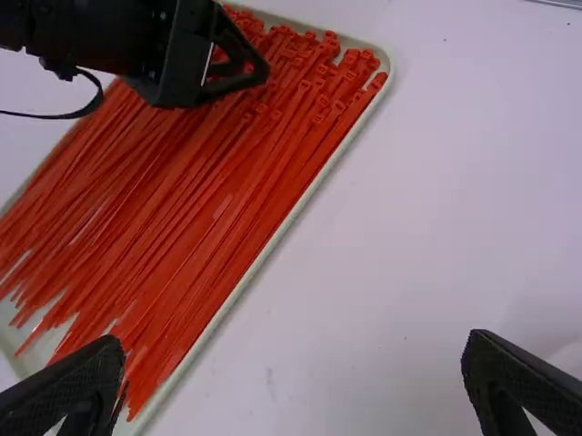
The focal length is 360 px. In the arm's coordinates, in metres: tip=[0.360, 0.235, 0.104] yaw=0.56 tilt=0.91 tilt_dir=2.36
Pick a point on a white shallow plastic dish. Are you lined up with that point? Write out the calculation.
White shallow plastic dish: pixel (37, 356)
Where the gripper would land if lowered straight down: (359, 368)
Gap right in the image ≈ -0.254 m
Gap up in the image ≈ 0.011 m
Image right, in the arm's axes = (cos(yaw), sin(yaw)) = (cos(0.56), sin(0.56)) = (0.847, 0.531)
Image up, in the arm's axes = (-sin(yaw), cos(yaw)) = (-0.531, 0.847)
Move = gap right * image right + gap up * image up = -0.254 * (0.847, 0.531) + 0.011 * (-0.531, 0.847) = (-0.221, -0.126) m
New position = tip + move = (0.360, 0.235) + (-0.221, -0.126) = (0.139, 0.109) m
Length of the move = sqrt((-0.221)^2 + (-0.126)^2) = 0.254 m
Lined up (within 0.02 m)? 0.254 >= 0.02, so no
